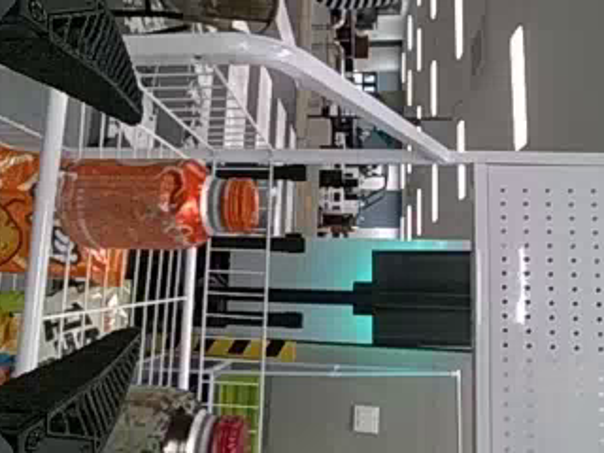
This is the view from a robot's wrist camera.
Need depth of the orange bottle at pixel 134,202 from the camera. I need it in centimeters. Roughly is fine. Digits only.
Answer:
27
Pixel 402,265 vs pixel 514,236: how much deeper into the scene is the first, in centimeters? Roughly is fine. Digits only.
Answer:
95
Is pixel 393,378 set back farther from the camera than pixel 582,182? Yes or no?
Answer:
Yes.
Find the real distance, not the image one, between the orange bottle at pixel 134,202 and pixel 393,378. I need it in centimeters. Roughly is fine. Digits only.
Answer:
197
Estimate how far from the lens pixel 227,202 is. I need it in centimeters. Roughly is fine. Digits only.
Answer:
27
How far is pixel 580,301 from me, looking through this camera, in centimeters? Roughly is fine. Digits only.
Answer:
45
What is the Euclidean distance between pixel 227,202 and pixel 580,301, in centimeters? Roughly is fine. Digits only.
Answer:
41
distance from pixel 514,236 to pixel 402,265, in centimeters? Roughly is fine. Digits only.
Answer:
97
